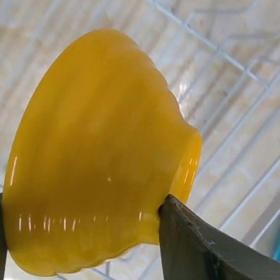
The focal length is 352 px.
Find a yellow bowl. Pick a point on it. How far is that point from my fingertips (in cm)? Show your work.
Where the fingertips would meet: pixel (86, 199), depth: about 14.9 cm
Yellow bowl: pixel (92, 141), depth: about 13.3 cm
Forward = object depth - fingertip depth = 13.3 - 14.9 = -1.6 cm
Right of the fingertips: about 0.3 cm
Down from the fingertips: about -2.4 cm
Straight-line distance = sqrt(forward^2 + right^2 + down^2) = sqrt((-1.6)^2 + 0.3^2 + (-2.4)^2) = 2.9 cm
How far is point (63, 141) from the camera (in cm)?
13.0
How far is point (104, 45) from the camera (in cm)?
14.9
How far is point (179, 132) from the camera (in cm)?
14.6
